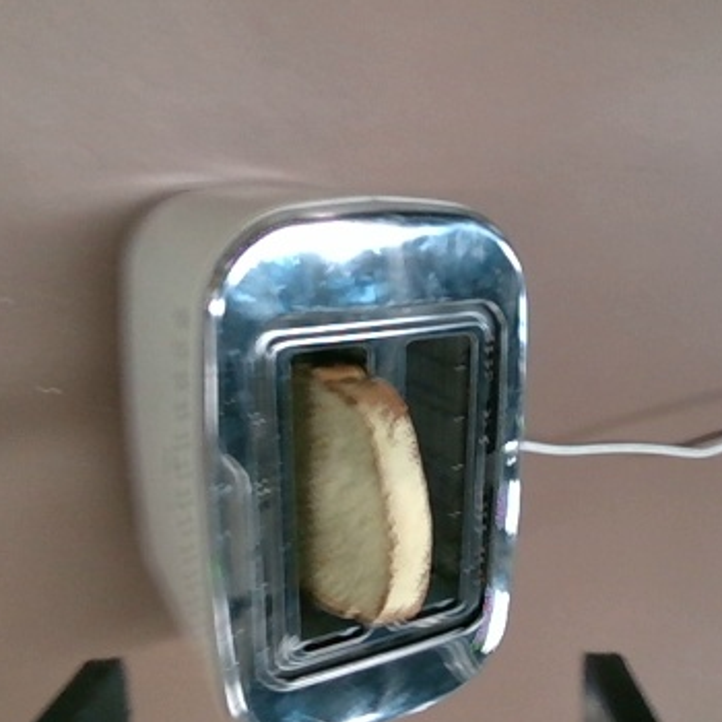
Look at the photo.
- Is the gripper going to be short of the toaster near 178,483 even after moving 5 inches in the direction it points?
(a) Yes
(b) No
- a
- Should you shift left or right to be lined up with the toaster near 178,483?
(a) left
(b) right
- a
